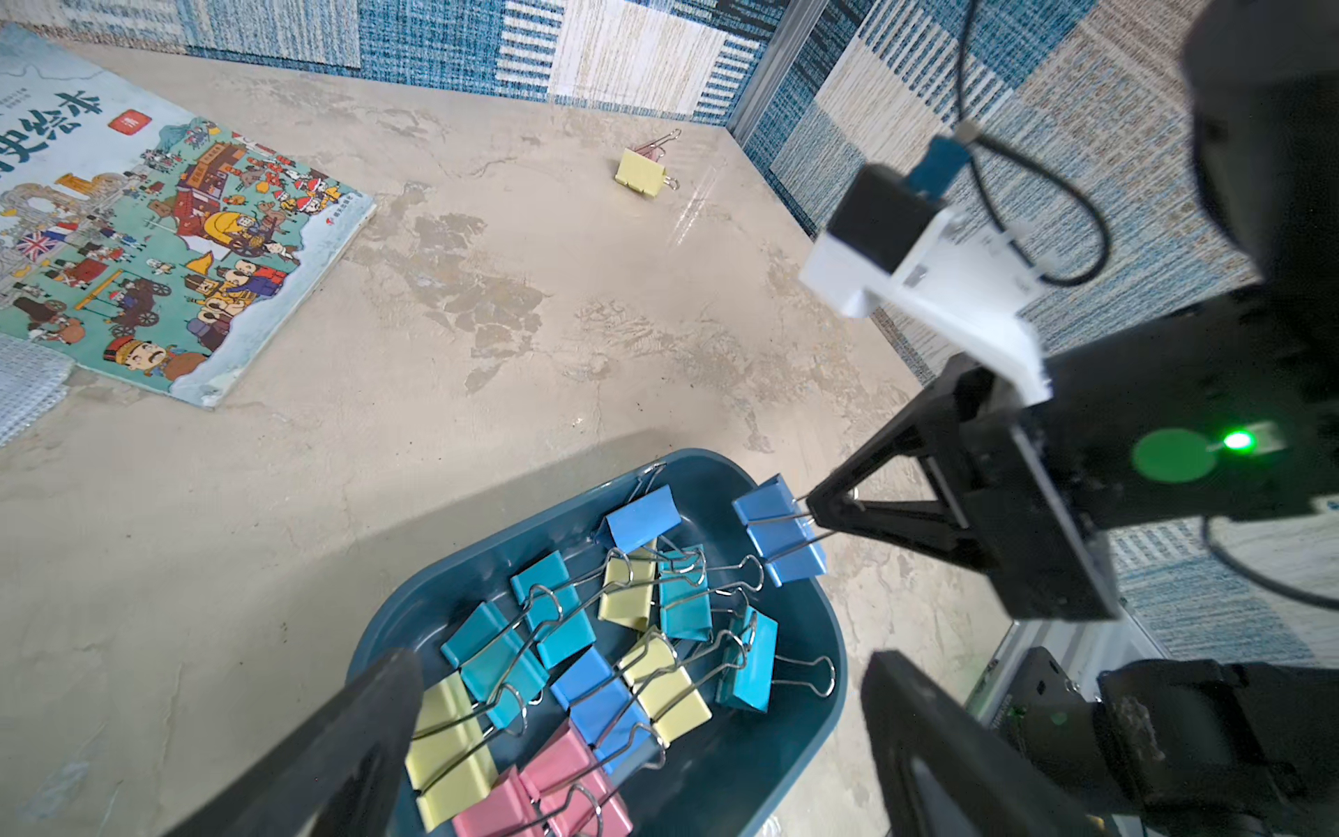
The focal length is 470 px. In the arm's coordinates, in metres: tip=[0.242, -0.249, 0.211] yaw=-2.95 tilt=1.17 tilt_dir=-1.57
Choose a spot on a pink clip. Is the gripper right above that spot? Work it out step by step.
Pink clip: pixel (565, 759)
Going straight down, the gripper lands at: (506, 734)
Offset right in the image ~ 0.033 m
Offset up in the image ~ -0.007 m
Image right, in the arm's axes = (cos(yaw), sin(yaw)) = (cos(-2.95), sin(-2.95)) = (-0.982, -0.190)
Image up, in the arm's axes = (-sin(yaw), cos(yaw)) = (0.190, -0.982)
Move = offset right * image right + offset up * image up = 0.033 * (-0.982, -0.190) + (-0.007) * (0.190, -0.982) = (-0.034, 0.001) m
New position = tip + move = (0.242, -0.249) + (-0.034, 0.001) = (0.208, -0.248) m
Length of the move = sqrt((-0.034)**2 + 0.001**2) = 0.034 m
Lined up (within 0.02 m)? 0.034 >= 0.02, so no
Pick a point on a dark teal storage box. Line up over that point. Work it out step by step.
Dark teal storage box: pixel (736, 762)
Going straight down, the gripper lands at: (506, 734)
Offset right in the image ~ 0.132 m
Offset up in the image ~ -0.007 m
Image right, in the arm's axes = (cos(yaw), sin(yaw)) = (cos(-2.95), sin(-2.95)) = (-0.982, -0.190)
Image up, in the arm's axes = (-sin(yaw), cos(yaw)) = (0.190, -0.982)
Move = offset right * image right + offset up * image up = 0.132 * (-0.982, -0.190) + (-0.007) * (0.190, -0.982) = (-0.131, -0.018) m
New position = tip + move = (0.242, -0.249) + (-0.131, -0.018) = (0.111, -0.267) m
Length of the move = sqrt((-0.131)**2 + (-0.018)**2) = 0.132 m
Lined up to begin with (within 0.02 m)? 0.132 >= 0.02, so no
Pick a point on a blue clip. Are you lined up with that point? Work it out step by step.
Blue clip: pixel (569, 637)
Going straight down, the gripper lands at: (506, 734)
Offset right in the image ~ 0.030 m
Offset up in the image ~ 0.043 m
Image right, in the arm's axes = (cos(yaw), sin(yaw)) = (cos(-2.95), sin(-2.95)) = (-0.982, -0.190)
Image up, in the arm's axes = (-sin(yaw), cos(yaw)) = (0.190, -0.982)
Move = offset right * image right + offset up * image up = 0.030 * (-0.982, -0.190) + 0.043 * (0.190, -0.982) = (-0.021, -0.048) m
New position = tip + move = (0.242, -0.249) + (-0.021, -0.048) = (0.221, -0.297) m
Length of the move = sqrt((-0.021)**2 + (-0.048)**2) = 0.052 m
Lined up (within 0.02 m)? 0.052 >= 0.02, so no
